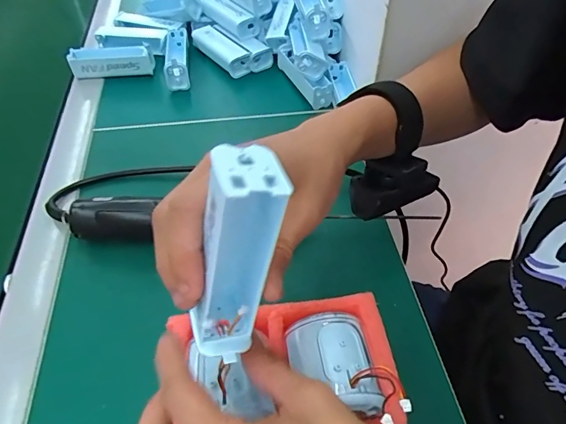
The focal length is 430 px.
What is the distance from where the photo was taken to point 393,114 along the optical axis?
0.281 metres

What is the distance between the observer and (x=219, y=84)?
0.582 m

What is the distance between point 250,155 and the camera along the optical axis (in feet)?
0.546

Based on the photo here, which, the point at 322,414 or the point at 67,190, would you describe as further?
the point at 67,190

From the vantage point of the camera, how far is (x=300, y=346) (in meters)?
0.256

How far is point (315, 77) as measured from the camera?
508 millimetres

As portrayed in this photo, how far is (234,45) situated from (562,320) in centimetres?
49.1

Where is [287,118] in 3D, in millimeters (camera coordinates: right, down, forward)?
(5, -114, 514)

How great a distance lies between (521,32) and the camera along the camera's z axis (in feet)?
0.939

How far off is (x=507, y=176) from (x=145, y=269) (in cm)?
47.4

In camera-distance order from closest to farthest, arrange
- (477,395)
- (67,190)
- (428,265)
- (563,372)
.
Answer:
(563,372)
(477,395)
(67,190)
(428,265)

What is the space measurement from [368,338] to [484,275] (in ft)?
0.691

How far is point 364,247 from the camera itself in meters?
0.368

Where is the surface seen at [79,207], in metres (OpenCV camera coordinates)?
(-0.177, -0.004, 0.369)

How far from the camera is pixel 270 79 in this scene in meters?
0.583

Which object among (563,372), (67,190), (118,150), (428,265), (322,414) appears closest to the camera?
(322,414)

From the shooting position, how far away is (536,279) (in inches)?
10.52

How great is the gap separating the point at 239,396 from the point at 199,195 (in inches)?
4.83

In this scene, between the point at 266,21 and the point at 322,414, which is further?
the point at 266,21

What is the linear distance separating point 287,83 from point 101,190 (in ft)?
0.927

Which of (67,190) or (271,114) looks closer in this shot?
(67,190)

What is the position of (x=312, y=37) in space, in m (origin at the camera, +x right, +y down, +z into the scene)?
(0.034, -0.208, 0.506)
